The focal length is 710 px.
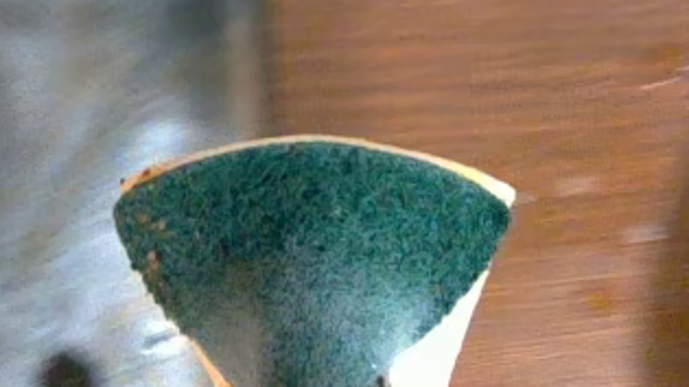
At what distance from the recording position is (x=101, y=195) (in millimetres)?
238

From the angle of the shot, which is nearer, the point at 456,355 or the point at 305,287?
the point at 305,287

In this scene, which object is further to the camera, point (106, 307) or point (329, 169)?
point (106, 307)

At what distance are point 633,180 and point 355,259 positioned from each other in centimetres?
19.3

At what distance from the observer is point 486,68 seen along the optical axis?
0.828 ft

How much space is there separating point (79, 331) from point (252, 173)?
0.574 feet

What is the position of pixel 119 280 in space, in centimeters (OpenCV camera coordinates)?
(-7.5, 2.9, 23.5)

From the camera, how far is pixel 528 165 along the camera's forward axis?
0.817 feet

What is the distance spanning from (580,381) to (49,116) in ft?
0.660

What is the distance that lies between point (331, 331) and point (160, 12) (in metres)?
0.191

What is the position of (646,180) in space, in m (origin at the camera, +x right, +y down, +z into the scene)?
(0.105, -0.005, 0.250)

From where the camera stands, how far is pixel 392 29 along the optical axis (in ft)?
0.830

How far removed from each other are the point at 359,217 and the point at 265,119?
0.551ft

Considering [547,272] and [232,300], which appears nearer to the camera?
[232,300]

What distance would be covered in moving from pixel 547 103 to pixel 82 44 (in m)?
0.165

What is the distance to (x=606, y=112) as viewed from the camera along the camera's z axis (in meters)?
0.252

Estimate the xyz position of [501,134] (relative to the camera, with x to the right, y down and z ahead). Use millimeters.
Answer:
(55, -21, 250)

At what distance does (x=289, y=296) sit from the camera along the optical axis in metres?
0.082

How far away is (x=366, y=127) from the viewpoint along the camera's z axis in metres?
0.249

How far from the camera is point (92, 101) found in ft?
0.792

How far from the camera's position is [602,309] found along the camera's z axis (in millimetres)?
244
